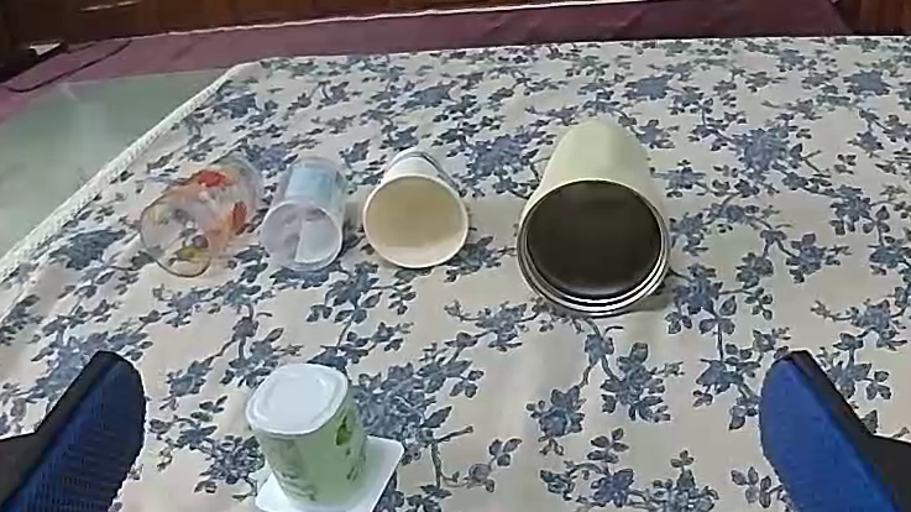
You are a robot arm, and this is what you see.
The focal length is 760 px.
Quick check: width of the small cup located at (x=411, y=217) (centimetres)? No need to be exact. Around 7 cm
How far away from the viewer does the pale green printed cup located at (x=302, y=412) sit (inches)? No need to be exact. Around 13 in
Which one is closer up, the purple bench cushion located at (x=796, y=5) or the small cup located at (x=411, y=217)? The small cup
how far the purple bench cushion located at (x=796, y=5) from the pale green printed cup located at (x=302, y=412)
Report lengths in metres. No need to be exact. Around 1.21 m
